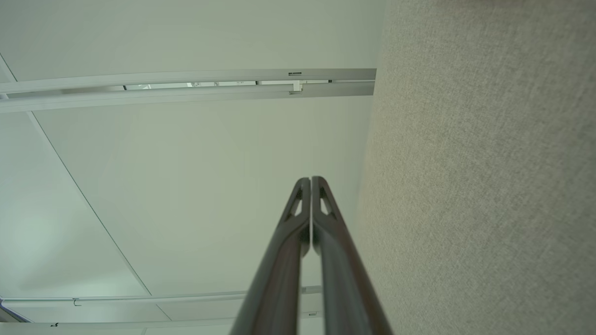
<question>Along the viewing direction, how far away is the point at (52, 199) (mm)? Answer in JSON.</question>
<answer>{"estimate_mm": 851}</answer>
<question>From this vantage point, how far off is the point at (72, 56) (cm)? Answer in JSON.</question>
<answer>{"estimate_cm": 60.8}</answer>
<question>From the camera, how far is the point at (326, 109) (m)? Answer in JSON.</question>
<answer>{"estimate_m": 0.713}</answer>
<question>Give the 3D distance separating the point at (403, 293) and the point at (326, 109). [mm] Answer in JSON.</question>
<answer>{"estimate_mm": 538}</answer>
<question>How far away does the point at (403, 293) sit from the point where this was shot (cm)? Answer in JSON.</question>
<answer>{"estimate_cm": 28.3}</answer>
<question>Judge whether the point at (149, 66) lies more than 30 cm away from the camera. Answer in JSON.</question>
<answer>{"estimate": true}</answer>
